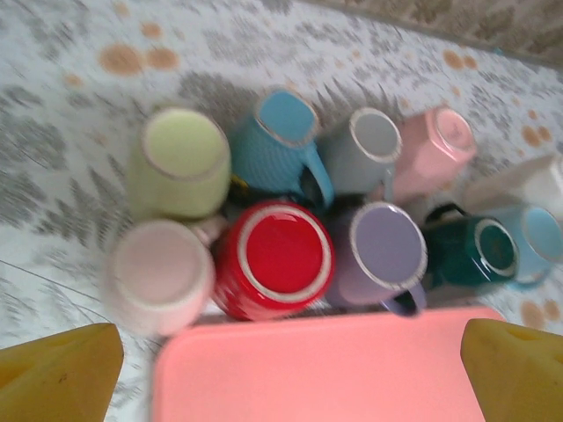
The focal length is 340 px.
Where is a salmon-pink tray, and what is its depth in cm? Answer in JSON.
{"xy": [372, 367], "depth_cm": 32.6}
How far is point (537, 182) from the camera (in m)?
0.367
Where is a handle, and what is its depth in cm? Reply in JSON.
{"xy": [313, 163], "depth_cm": 28.4}
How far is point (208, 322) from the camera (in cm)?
29.0
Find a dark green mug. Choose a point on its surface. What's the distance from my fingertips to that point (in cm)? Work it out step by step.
Where the fingertips would meet: pixel (291, 336), depth ≈ 9.4 cm
Dark green mug: pixel (471, 250), depth ≈ 27.7 cm
Ahead = object depth − fingertip depth = 27.7 − 9.4 = 18.3 cm
Right of the fingertips ≈ 15.0 cm
Down from the fingertips ≈ -0.3 cm
Straight-line distance = √(ahead² + right² + down²) = √(18.3² + 15.0² + (-0.3)²) = 23.7 cm
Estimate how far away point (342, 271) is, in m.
0.278
